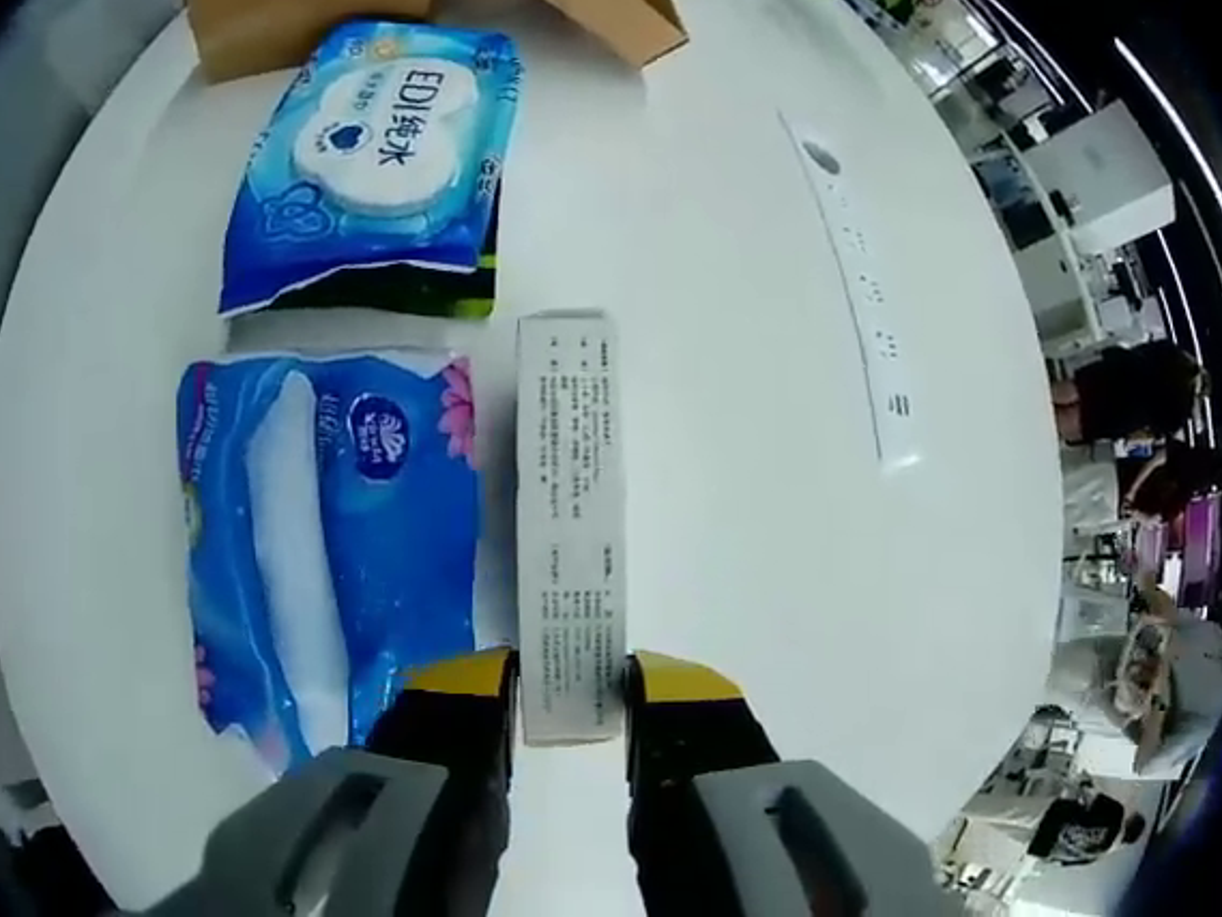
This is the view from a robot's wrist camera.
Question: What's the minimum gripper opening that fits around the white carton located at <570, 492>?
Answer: about 2.6 centimeters

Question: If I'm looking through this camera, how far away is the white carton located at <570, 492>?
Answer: about 11.2 centimeters

